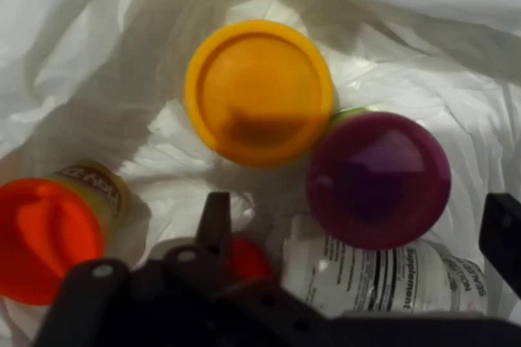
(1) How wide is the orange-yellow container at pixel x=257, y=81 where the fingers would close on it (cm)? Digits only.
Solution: 5.0
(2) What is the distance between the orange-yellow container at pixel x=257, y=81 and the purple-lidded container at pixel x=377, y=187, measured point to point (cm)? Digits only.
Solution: 5.7
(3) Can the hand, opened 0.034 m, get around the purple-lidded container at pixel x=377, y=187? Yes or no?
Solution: no
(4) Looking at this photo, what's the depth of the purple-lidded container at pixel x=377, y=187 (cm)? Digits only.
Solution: 16.8
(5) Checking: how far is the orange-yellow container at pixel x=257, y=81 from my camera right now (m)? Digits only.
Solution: 0.160
